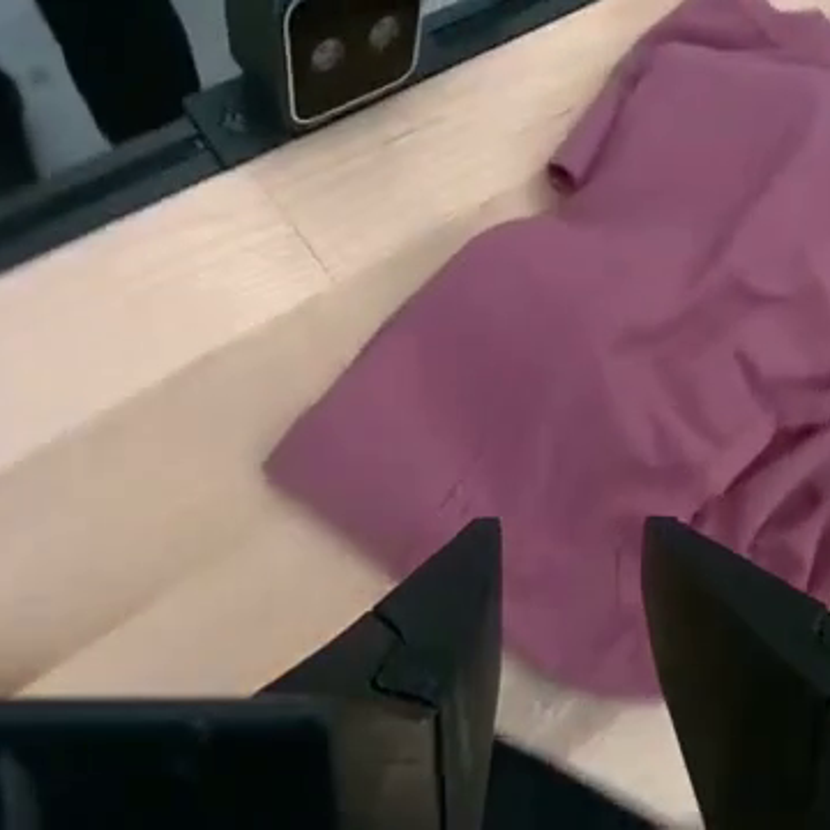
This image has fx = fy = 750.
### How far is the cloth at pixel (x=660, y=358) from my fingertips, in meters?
The fingertips are 0.107 meters from the cloth at pixel (x=660, y=358).

